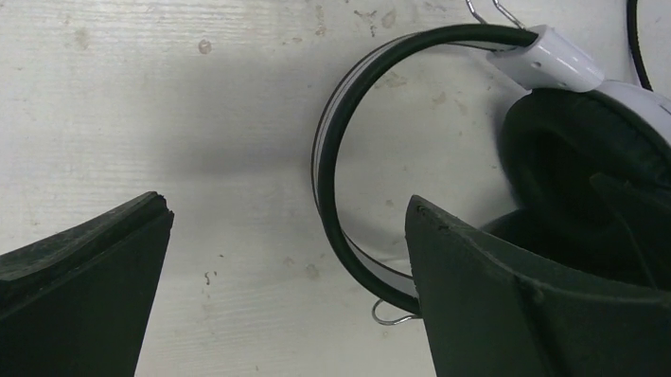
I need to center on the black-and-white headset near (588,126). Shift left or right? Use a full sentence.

The black-and-white headset near (588,126) is positioned to the gripper's right.

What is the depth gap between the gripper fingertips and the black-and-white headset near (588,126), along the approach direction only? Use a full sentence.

Along the tool axis, the black-and-white headset near (588,126) sits beyond the tool tip by 3.9 cm.

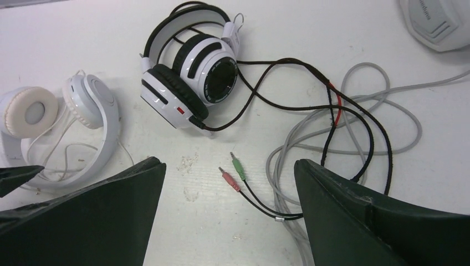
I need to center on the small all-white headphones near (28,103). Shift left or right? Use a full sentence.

The small all-white headphones near (28,103) is positioned to the gripper's left.

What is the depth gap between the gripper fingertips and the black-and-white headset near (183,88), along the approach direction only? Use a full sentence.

Along the tool axis, the black-and-white headset near (183,88) sits beyond the tool tip by 14.7 cm.

